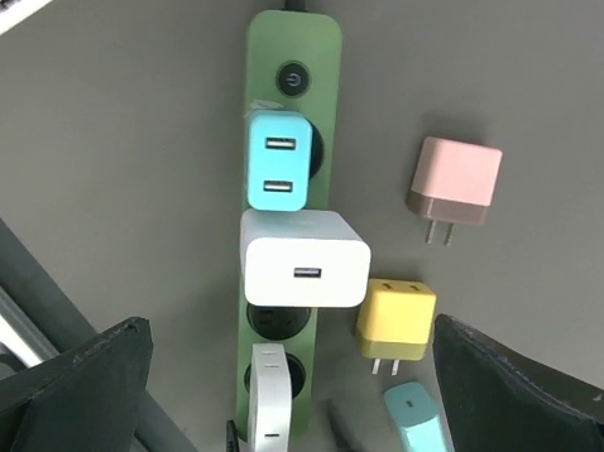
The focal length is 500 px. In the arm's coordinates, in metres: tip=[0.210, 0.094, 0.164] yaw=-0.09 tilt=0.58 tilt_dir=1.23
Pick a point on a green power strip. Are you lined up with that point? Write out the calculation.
Green power strip: pixel (293, 47)
Spot straight below the gripper: (267, 262)
Error right in the image ≈ 0.020 m
Error up in the image ≈ 0.090 m
Image right, in the arm's axes = (cos(yaw), sin(yaw)) = (cos(-0.09), sin(-0.09)) = (0.996, -0.090)
Image up, in the arm's axes = (-sin(yaw), cos(yaw)) = (0.090, 0.996)
Move = error right × image right + error up × image up = 0.020 × (0.996, -0.090) + 0.090 × (0.090, 0.996) = (0.028, 0.088) m
Target = tip + move = (0.210, 0.094) + (0.028, 0.088) = (0.238, 0.182) m
Length of the move = √(0.028² + 0.088²) = 0.092 m
Lined up (within 0.02 m)? 0.092 ≥ 0.02, so no
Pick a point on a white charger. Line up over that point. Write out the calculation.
White charger: pixel (303, 259)
Spot straight below the gripper: (267, 262)
Error right in the image ≈ 0.016 m
Error up in the image ≈ 0.000 m
Image right, in the arm's axes = (cos(yaw), sin(yaw)) = (cos(-0.09), sin(-0.09)) = (0.996, -0.090)
Image up, in the arm's axes = (-sin(yaw), cos(yaw)) = (0.090, 0.996)
Move = error right × image right + error up × image up = 0.016 × (0.996, -0.090) + 0.000 × (0.090, 0.996) = (0.016, -0.001) m
Target = tip + move = (0.210, 0.094) + (0.016, -0.001) = (0.226, 0.093) m
Length of the move = √(0.016² + (-0.001)²) = 0.016 m
Lined up before moving (within 0.02 m)? 0.016 < 0.02, so yes
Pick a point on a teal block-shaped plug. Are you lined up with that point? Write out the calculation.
Teal block-shaped plug: pixel (413, 410)
Spot straight below the gripper: (267, 262)
Error right in the image ≈ 0.099 m
Error up in the image ≈ -0.126 m
Image right, in the arm's axes = (cos(yaw), sin(yaw)) = (cos(-0.09), sin(-0.09)) = (0.996, -0.090)
Image up, in the arm's axes = (-sin(yaw), cos(yaw)) = (0.090, 0.996)
Move = error right × image right + error up × image up = 0.099 × (0.996, -0.090) + (-0.126) × (0.090, 0.996) = (0.087, -0.134) m
Target = tip + move = (0.210, 0.094) + (0.087, -0.134) = (0.297, -0.040) m
Length of the move = √(0.087² + (-0.134)²) = 0.160 m
Lined up (within 0.02 m)? 0.160 ≥ 0.02, so no
